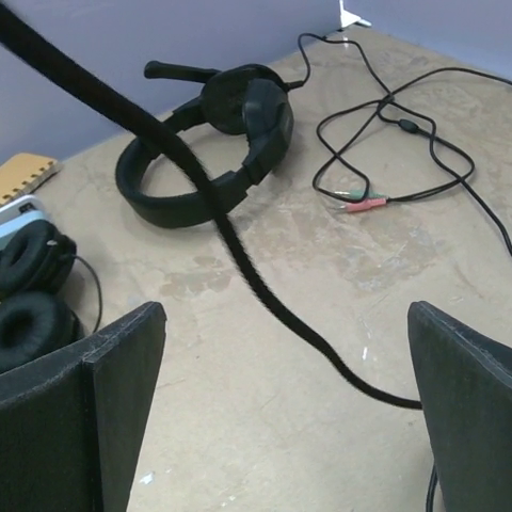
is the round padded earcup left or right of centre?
left
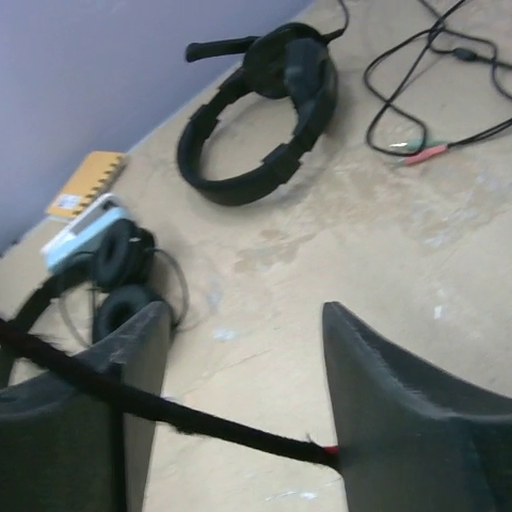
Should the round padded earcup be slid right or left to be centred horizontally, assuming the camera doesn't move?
right
